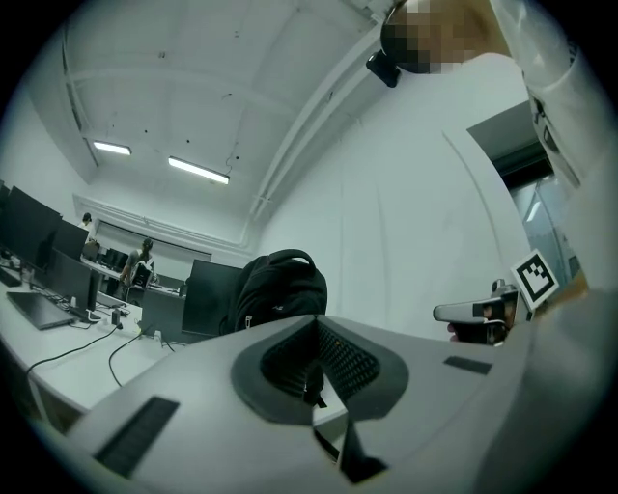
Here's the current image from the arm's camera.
Operator: What distance separates pixel (287, 227) from the camera? Report lengths in cm.
Robot: 195.2
Operator: What's the distance from my viewpoint to pixel (439, 210)? Report lengths in cm.
Robot: 47.7
Operator: i need the depth for the backpack at (280, 290)
Report lengths in cm.
Robot: 37.1
